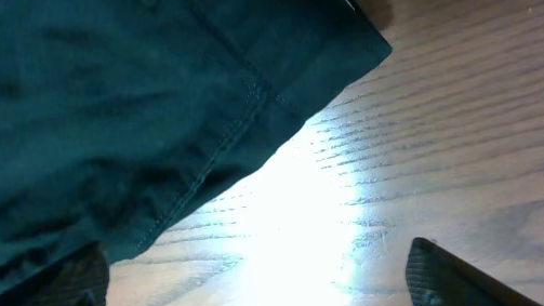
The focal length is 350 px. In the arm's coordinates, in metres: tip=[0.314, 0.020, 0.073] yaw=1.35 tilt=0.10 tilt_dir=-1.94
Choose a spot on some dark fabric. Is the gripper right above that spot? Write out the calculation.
Dark fabric: pixel (123, 68)
Going straight down, the gripper lands at: (271, 153)
Offset right in the picture ≈ -0.065 m
Offset up in the picture ≈ 0.038 m
Picture right, in the arm's axes = (cos(yaw), sin(yaw)) = (cos(1.35), sin(1.35)) = (0.219, 0.976)
Picture up, in the arm's axes = (-sin(yaw), cos(yaw)) = (-0.976, 0.219)
Move = offset right × picture right + offset up × picture up = -0.065 × (0.219, 0.976) + 0.038 × (-0.976, 0.219) = (-0.051, -0.055) m
New position = tip + move = (0.314, 0.020) + (-0.051, -0.055) = (0.263, -0.035) m
Distance to move = √((-0.051)² + (-0.055)²) = 0.075 m
Lined up (within 0.02 m)? 0.075 ≥ 0.02, so no
